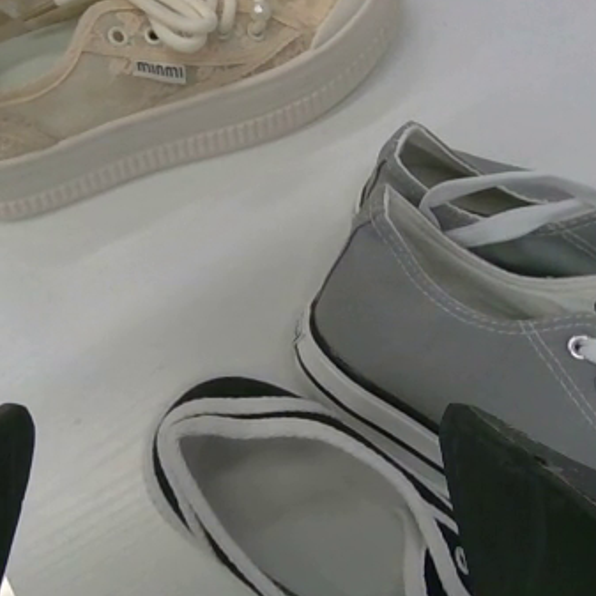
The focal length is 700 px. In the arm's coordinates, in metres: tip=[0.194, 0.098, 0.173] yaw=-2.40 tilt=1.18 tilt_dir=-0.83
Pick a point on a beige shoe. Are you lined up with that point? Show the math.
Beige shoe: at (115, 66)
Where the gripper would land, going straight down: (236, 492)
Gap right in the picture ≈ -0.051 m
Gap up in the picture ≈ 0.170 m
Picture right, in the arm's axes = (cos(yaw), sin(yaw)) = (cos(-2.40), sin(-2.40)) = (-0.737, -0.675)
Picture up, in the arm's axes = (-sin(yaw), cos(yaw)) = (0.675, -0.737)
Move = gap right × picture right + gap up × picture up = -0.051 × (-0.737, -0.675) + 0.170 × (0.675, -0.737) = (0.152, -0.091) m
New position = tip + move = (0.194, 0.098) + (0.152, -0.091) = (0.346, 0.007) m
Length of the move = √(0.152² + (-0.091)²) = 0.177 m
Lined up (within 0.02 m)? 0.177 ≥ 0.02, so no
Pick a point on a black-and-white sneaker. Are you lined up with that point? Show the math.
Black-and-white sneaker: at (331, 529)
Where the gripper would land, going straight down: (236, 492)
Gap right in the picture ≈ 0.042 m
Gap up in the picture ≈ -0.017 m
Picture right, in the arm's axes = (cos(yaw), sin(yaw)) = (cos(-2.40), sin(-2.40)) = (-0.737, -0.675)
Picture up, in the arm's axes = (-sin(yaw), cos(yaw)) = (0.675, -0.737)
Move = gap right × picture right + gap up × picture up = 0.042 × (-0.737, -0.675) + (-0.017) × (0.675, -0.737) = (-0.042, -0.016) m
New position = tip + move = (0.194, 0.098) + (-0.042, -0.016) = (0.152, 0.082) m
Length of the move = √((-0.042)² + (-0.016)²) = 0.045 m
Lined up (within 0.02 m)? 0.045 ≥ 0.02, so no
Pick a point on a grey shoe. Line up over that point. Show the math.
Grey shoe: at (591, 361)
Where the gripper would land, going straight down: (236, 492)
Gap right in the picture ≈ 0.125 m
Gap up in the picture ≈ 0.037 m
Picture right, in the arm's axes = (cos(yaw), sin(yaw)) = (cos(-2.40), sin(-2.40)) = (-0.737, -0.675)
Picture up, in the arm's axes = (-sin(yaw), cos(yaw)) = (0.675, -0.737)
Move = gap right × picture right + gap up × picture up = 0.125 × (-0.737, -0.675) + 0.037 × (0.675, -0.737) = (-0.067, -0.112) m
New position = tip + move = (0.194, 0.098) + (-0.067, -0.112) = (0.127, -0.014) m
Length of the move = √((-0.067)² + (-0.112)²) = 0.131 m
Lined up before the move (within 0.02 m)? 0.131 ≥ 0.02, so no
